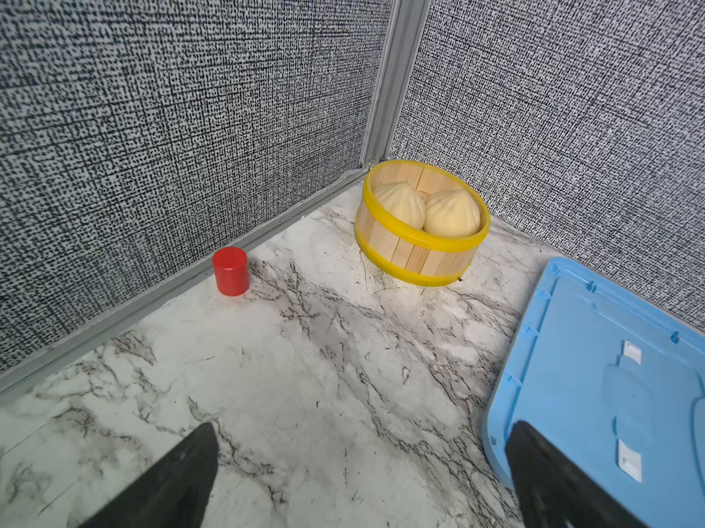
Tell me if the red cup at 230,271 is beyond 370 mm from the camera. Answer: no
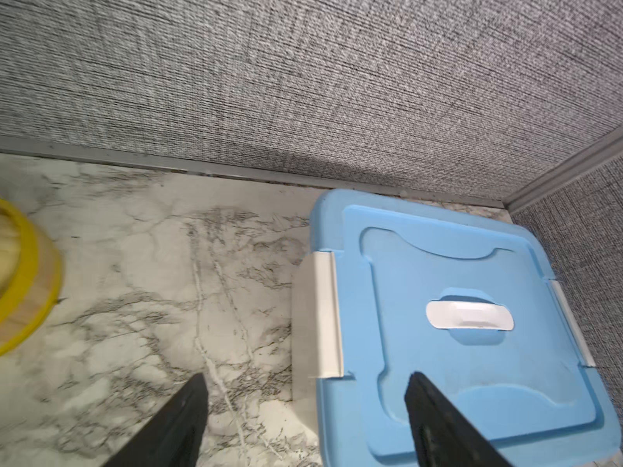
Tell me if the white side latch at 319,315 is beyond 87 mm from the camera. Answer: yes
